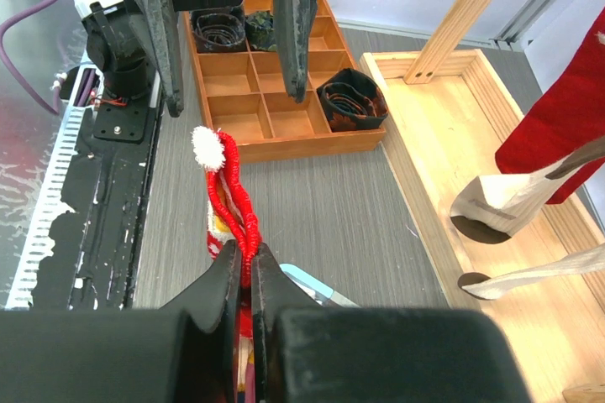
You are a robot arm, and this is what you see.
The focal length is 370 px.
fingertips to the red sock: 0.354 meters
